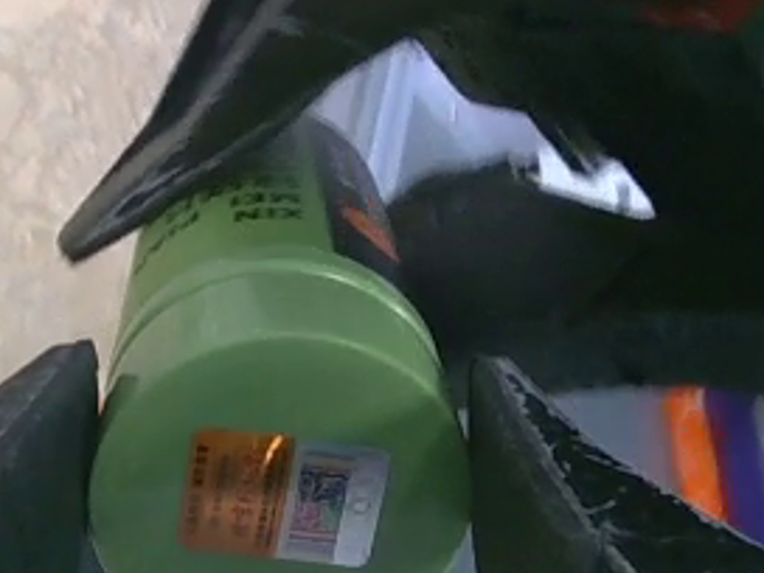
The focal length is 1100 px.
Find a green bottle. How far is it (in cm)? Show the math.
Position in the image: (282, 450)
Edge pixels: (93, 469), (430, 344)
Size in pixels = √((430 − 93)² + (469 − 344)²) = 359 px
Physical size ≈ 4.5 cm
Distance from the camera = focal length × physical size ÷ size in pixels = 1100 × 4.5 ÷ 359 = 13.8 cm
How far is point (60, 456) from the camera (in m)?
0.126
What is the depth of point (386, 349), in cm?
13.5
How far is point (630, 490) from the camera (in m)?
0.095
